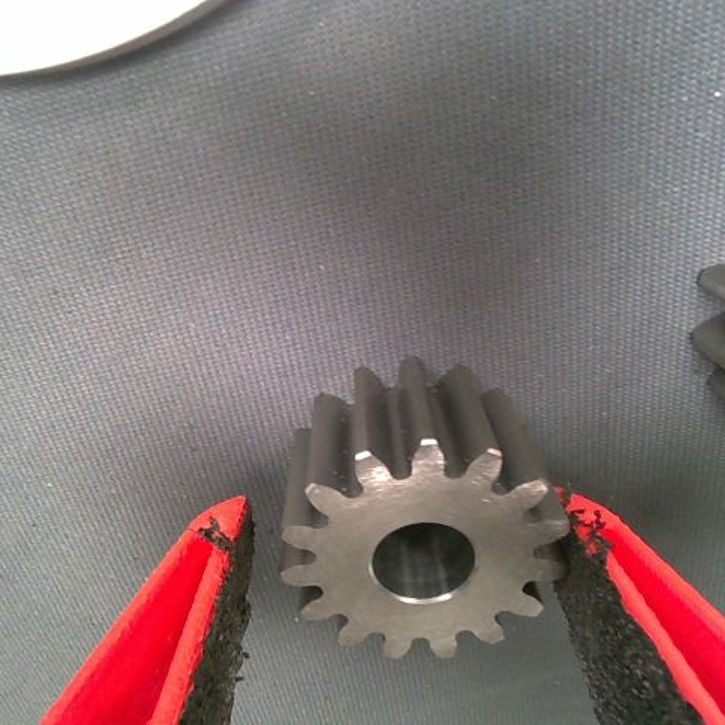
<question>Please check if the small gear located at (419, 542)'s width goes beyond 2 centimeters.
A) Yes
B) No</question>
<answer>A) Yes</answer>
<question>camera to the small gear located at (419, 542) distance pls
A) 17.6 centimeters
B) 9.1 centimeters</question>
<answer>B) 9.1 centimeters</answer>
